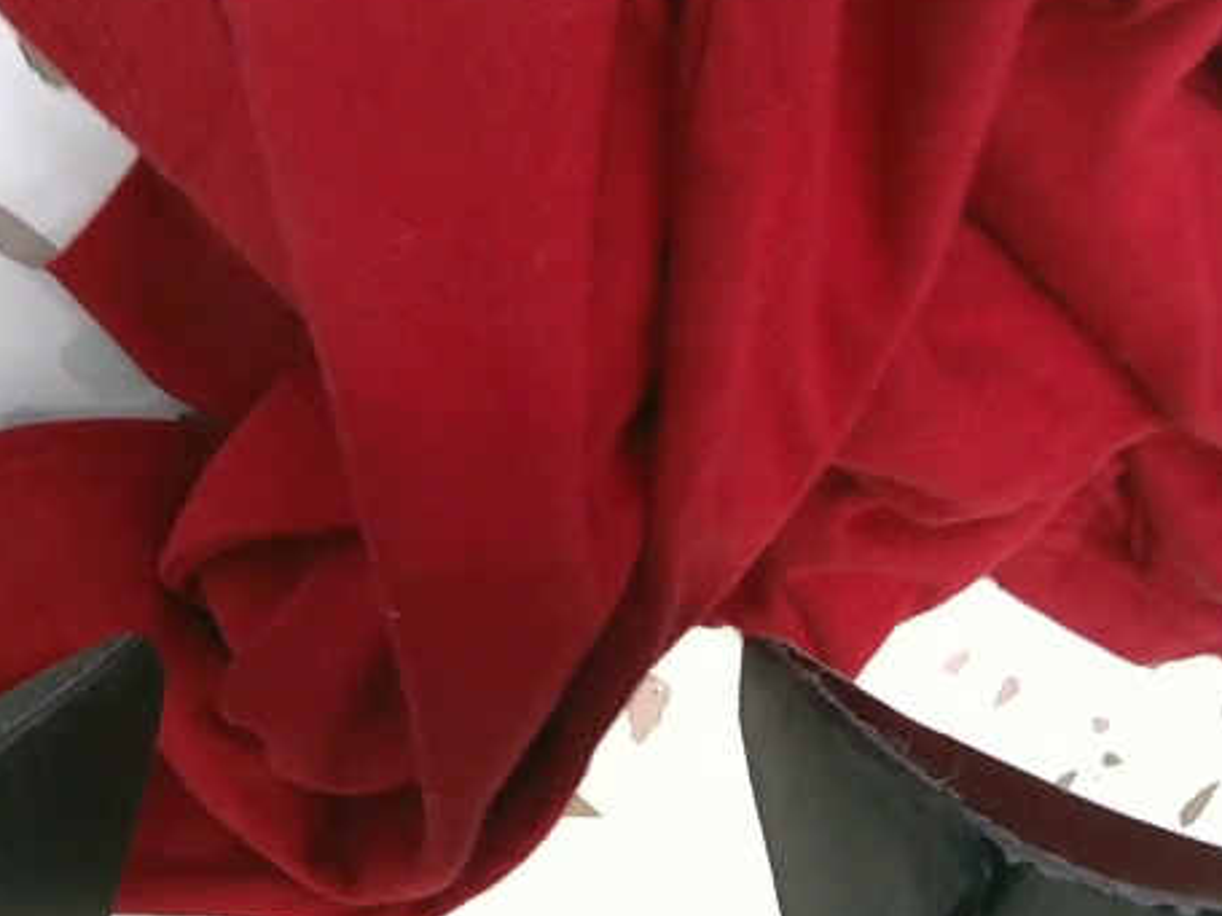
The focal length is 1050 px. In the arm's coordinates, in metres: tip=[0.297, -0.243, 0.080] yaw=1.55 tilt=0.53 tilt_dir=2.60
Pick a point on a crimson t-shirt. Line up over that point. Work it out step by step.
Crimson t-shirt: pixel (514, 315)
Going straight down, the gripper lands at: (445, 657)
Offset right in the image ≈ 0.005 m
Offset up in the image ≈ 0.052 m
Image right, in the arm's axes = (cos(yaw), sin(yaw)) = (cos(1.55), sin(1.55)) = (0.021, 1.000)
Image up, in the arm's axes = (-sin(yaw), cos(yaw)) = (-1.000, 0.021)
Move = offset right * image right + offset up * image up = 0.005 * (0.021, 1.000) + 0.052 * (-1.000, 0.021) = (-0.052, 0.006) m
Goal = tip + move = (0.297, -0.243) + (-0.052, 0.006) = (0.245, -0.237) m
Length of the move = sqrt((-0.052)^2 + 0.006^2) = 0.052 m
Lined up to begin with (within 0.02 m)? 0.052 >= 0.02, so no
